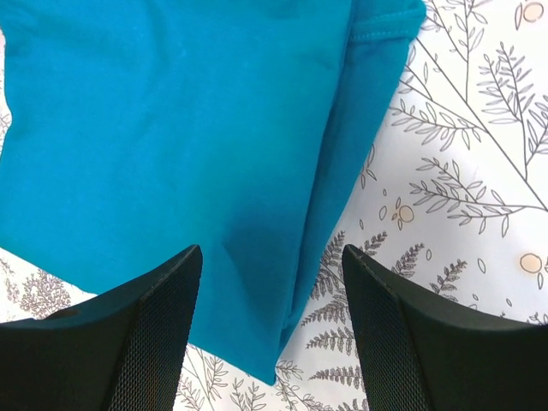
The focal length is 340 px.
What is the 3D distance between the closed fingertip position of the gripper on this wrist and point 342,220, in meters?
0.047

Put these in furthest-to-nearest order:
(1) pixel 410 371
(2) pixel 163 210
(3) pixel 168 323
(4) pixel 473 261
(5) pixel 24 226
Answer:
(5) pixel 24 226, (2) pixel 163 210, (4) pixel 473 261, (3) pixel 168 323, (1) pixel 410 371

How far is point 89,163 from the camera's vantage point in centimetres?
20.0

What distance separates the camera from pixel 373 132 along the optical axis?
0.523ft

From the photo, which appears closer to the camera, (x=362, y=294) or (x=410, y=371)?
(x=410, y=371)

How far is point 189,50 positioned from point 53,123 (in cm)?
10.4

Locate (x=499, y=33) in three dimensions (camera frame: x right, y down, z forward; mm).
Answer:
(98, -77, 145)

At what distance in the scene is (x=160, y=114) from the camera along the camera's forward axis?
183mm

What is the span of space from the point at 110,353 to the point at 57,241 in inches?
7.01

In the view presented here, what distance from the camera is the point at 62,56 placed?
7.99 inches

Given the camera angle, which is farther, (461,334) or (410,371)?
(410,371)

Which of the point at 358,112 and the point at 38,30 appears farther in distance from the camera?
the point at 38,30

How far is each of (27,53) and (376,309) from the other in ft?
0.822

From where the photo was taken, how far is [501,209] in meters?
0.149

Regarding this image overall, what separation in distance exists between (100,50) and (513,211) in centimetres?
23.2

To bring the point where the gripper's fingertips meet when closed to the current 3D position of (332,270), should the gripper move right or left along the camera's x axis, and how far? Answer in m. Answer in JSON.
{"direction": "right", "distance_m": 0.032}

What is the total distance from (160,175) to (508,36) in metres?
0.176

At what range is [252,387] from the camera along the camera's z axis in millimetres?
200

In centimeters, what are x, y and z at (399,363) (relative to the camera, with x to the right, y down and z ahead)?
(3.1, 3.8, 8.2)

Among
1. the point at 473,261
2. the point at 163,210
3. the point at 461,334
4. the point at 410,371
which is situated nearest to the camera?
the point at 461,334

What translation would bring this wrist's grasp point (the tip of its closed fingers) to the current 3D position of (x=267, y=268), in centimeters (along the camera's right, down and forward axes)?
(-0.2, 1.0, 1.4)

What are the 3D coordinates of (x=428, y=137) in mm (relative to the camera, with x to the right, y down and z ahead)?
(73, -34, 158)

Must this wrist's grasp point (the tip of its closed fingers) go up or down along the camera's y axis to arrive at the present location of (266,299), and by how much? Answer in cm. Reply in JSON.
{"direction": "down", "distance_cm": 2.5}

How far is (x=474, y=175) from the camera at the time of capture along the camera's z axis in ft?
0.498

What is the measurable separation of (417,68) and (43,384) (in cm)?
17.6

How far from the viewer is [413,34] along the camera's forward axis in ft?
0.493

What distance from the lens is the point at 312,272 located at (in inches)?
6.61
